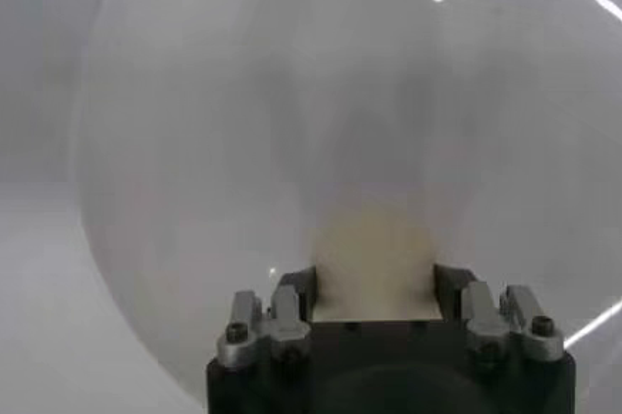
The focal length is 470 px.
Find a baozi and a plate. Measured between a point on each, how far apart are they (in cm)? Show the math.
Baozi: at (376, 248), depth: about 23.9 cm
Plate: at (376, 80), depth: about 25.5 cm
Difference across the image: about 8.9 cm
Depth difference = 25.5 - 23.9 = 1.6 cm
Total distance = sqrt(difference across the image^2 + depth difference^2) = sqrt(8.9^2 + 1.6^2) = 9.0 cm
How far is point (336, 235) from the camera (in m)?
0.24
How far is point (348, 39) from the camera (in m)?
0.25
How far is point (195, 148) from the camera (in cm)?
24.3
